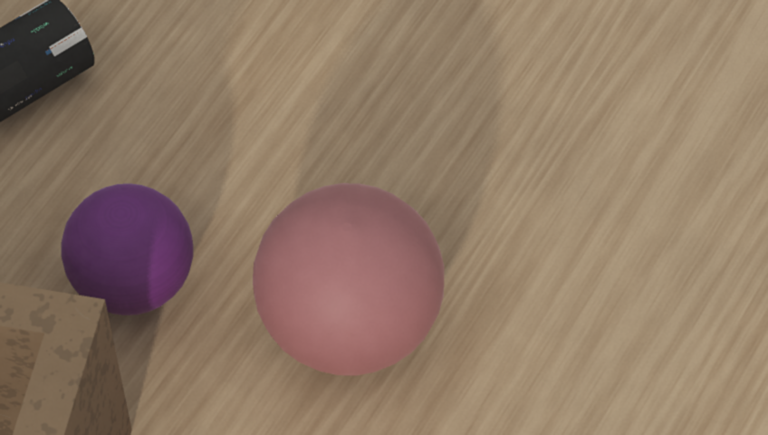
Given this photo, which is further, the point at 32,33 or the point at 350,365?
the point at 32,33

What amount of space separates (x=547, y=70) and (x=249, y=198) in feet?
0.357

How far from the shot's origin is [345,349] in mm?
659

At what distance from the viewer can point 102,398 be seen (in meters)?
0.638

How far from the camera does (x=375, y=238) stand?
2.149 ft

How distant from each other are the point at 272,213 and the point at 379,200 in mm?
70

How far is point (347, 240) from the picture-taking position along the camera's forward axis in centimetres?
65.4

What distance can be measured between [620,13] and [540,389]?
0.147 meters

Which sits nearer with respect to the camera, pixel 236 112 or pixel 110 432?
pixel 110 432

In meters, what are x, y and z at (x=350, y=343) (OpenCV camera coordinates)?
(-0.010, 0.036, 0.657)

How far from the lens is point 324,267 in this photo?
2.139ft

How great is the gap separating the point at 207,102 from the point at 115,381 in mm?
131

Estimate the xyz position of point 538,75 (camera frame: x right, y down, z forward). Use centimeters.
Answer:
(5.1, -4.7, 75.5)

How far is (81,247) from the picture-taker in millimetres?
680

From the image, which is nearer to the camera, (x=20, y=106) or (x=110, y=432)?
(x=110, y=432)

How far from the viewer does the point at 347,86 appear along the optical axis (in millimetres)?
753

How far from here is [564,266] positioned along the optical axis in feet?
2.346

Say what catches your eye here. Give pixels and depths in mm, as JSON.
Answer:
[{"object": "ball", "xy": [127, 248], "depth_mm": 676}]
